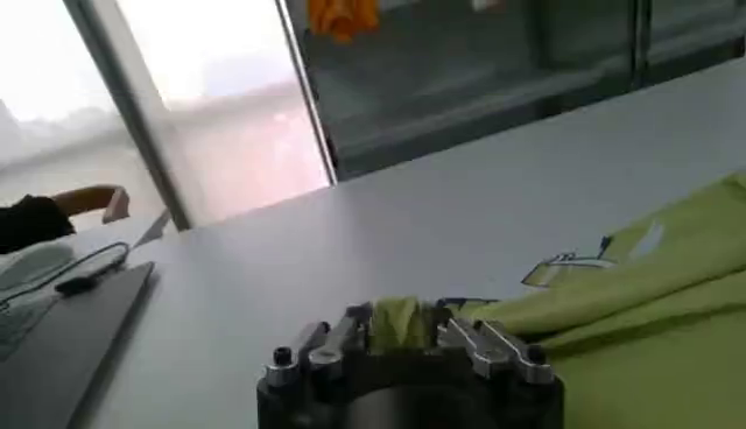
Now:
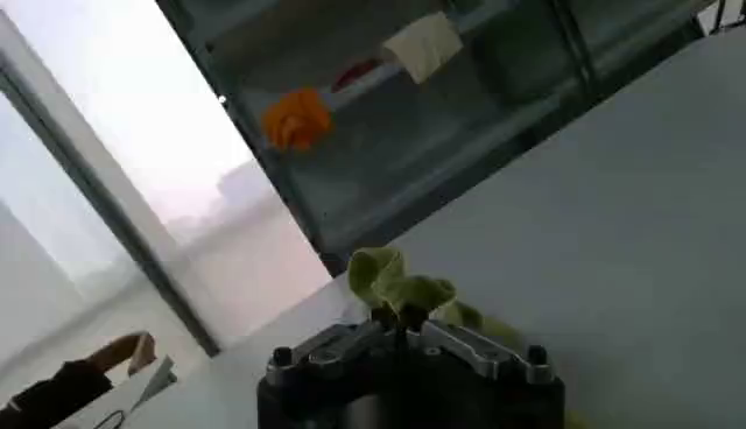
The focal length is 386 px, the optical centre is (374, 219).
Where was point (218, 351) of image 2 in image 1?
[188, 228]
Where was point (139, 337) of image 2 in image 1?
[114, 191]
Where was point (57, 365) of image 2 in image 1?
[15, 197]
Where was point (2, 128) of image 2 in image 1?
out of view
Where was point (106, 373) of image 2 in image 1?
[72, 217]
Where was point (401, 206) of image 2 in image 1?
[419, 133]
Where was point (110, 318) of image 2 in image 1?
[81, 165]
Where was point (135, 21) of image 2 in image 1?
out of view
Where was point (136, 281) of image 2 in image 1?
[117, 135]
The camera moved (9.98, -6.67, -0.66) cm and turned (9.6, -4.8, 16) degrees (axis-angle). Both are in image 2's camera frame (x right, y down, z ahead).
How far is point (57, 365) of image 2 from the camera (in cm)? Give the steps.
In image 1: (15, 197)
Lens distortion: small
Corrected for the turn = (15, 197) rotated by (-9.6, 4.8, -16) degrees = (79, 352)
Disparity in x = 79 - 57 = 22 px
Pixels from centre = 79 - 374 = -295 px
Depth = (focal length * move right - pixels from centre * move ahead) / disparity = (386 * 9.98 - (-295) * (-0.66)) / 22 = (3852.28 - 194.7) / 22 = 3657.58 / 22 = 166.3 cm
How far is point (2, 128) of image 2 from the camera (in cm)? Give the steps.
In image 1: out of view, so can't triangulate
Depth ~ 149.9 cm
